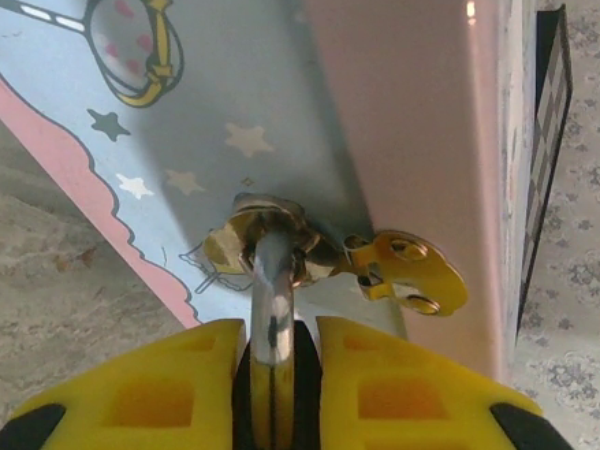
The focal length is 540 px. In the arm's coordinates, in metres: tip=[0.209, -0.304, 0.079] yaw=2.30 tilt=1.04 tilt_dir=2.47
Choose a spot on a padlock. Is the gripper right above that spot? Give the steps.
Padlock: at (271, 290)
Where the gripper would land: (34, 252)
Error right in the image ≈ -0.012 m (measured parallel to the ground, though from here the point appears right of the landing spot)
Error up in the image ≈ 0.020 m (measured parallel to the ground, though from here the point appears below the landing spot)
Image right, in the arm's axes = (cos(yaw), sin(yaw)) = (cos(2.30), sin(2.30)) = (-0.666, 0.746)
Image up, in the arm's axes = (-sin(yaw), cos(yaw)) = (-0.746, -0.666)
Move = error right · image right + error up · image up = -0.012 · (-0.666, 0.746) + 0.020 · (-0.746, -0.666) = (-0.007, -0.022) m
New position = tip + move = (0.209, -0.304) + (-0.007, -0.022) = (0.202, -0.326) m
Distance to move = √((-0.007)² + (-0.022)²) = 0.023 m
Lined up (within 0.02 m)? 0.023 ≥ 0.02, so no
